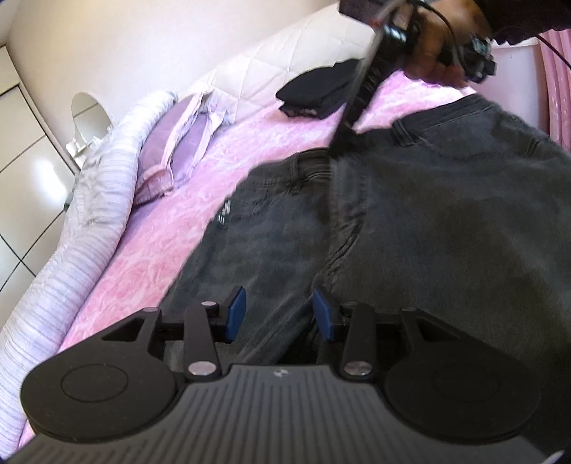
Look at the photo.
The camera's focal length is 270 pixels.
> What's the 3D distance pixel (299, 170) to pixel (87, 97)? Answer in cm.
158.2 centimeters
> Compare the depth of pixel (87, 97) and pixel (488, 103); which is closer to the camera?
pixel (488, 103)
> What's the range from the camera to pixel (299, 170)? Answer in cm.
35.4 centimeters
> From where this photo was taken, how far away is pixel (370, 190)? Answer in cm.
22.9 centimeters
